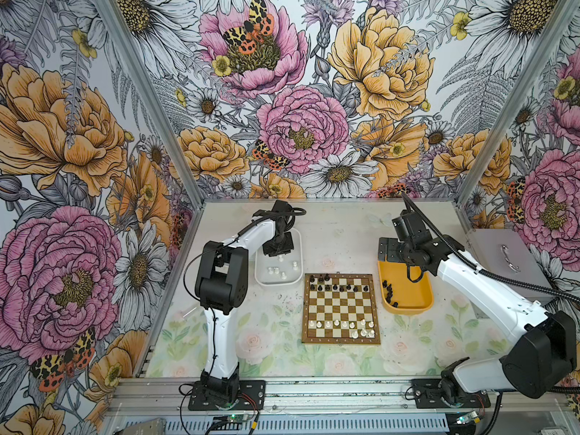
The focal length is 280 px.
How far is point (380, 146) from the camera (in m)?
1.084
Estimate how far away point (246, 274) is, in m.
0.589
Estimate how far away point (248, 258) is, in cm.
58.3
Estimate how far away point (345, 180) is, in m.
1.210
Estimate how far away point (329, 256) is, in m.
1.055
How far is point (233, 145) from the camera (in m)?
1.076
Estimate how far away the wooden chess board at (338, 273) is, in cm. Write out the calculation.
Edge pixels: (305, 273), (371, 273)
Actual span ≈ 23.2 cm
Span in pixels = 371 - 305 = 66 px
Depth = focal length × actual span / span in pixels = 280 × 23.2 / 66 = 98.4 cm
